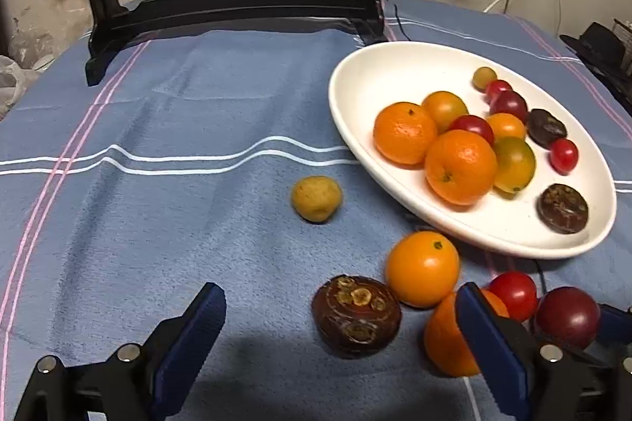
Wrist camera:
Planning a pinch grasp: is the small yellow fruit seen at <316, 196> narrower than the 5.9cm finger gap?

yes

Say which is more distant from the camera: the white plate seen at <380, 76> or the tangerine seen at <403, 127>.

white plate

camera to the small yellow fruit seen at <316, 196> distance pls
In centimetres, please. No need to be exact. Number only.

18

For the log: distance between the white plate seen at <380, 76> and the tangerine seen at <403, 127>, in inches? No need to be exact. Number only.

4

